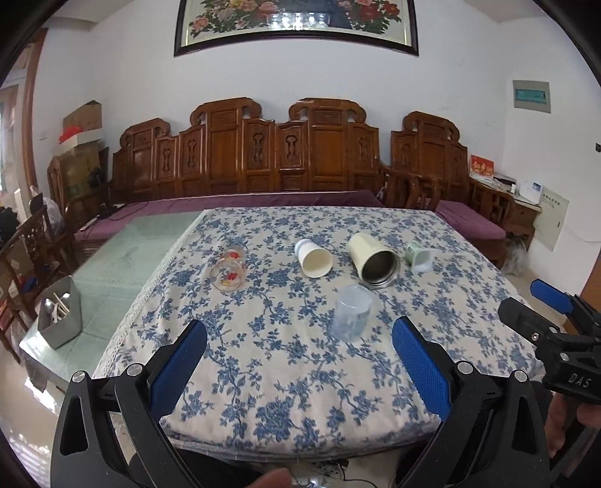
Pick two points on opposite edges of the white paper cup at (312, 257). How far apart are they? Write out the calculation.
Real span: about 6.8 cm
Edges: (303, 273), (319, 246)
Span in pixels = sqrt((319 - 303)^2 + (273 - 246)^2) = 31 px
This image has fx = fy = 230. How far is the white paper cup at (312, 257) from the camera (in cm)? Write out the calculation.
Distance = focal length * real span / span in pixels = 230 * 6.8 / 31 = 50.5 cm
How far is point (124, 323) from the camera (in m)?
0.36
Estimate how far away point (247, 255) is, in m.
0.59
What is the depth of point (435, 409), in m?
0.06
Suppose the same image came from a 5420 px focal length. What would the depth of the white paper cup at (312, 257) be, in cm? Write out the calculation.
Distance = focal length * real span / span in pixels = 5420 * 6.8 / 31 = 1188.9 cm
